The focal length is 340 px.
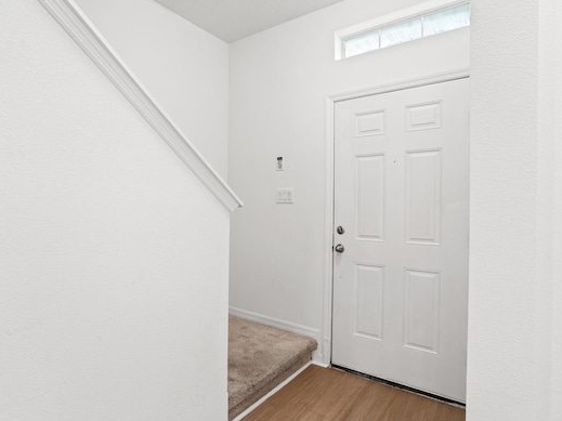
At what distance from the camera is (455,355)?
2103 millimetres

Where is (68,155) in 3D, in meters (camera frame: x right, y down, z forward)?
(-0.63, -0.16, 1.00)

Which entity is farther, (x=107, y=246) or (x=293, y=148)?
(x=293, y=148)

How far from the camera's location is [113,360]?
116cm

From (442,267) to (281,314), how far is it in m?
1.30

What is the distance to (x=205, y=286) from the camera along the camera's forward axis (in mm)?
1498

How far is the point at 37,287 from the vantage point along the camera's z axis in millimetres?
945

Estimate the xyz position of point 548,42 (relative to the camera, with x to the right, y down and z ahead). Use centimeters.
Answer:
(70, -44, 93)

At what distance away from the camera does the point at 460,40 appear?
206cm

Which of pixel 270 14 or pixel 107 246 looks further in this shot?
pixel 270 14

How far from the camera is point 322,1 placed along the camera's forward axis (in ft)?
8.26

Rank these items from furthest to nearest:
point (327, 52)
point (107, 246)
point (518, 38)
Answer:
point (327, 52) > point (107, 246) > point (518, 38)

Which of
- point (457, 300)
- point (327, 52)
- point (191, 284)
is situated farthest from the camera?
point (327, 52)

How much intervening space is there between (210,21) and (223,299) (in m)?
2.32

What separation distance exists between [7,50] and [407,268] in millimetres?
2236

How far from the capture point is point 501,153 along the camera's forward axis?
934 millimetres

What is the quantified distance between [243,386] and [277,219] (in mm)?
1317

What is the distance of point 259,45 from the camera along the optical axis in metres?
2.96

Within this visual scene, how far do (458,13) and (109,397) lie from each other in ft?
8.82

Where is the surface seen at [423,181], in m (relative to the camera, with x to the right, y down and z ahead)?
(0.91, -0.19, 2.22)

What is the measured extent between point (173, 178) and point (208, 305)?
0.59 meters

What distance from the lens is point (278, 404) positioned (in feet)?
6.82
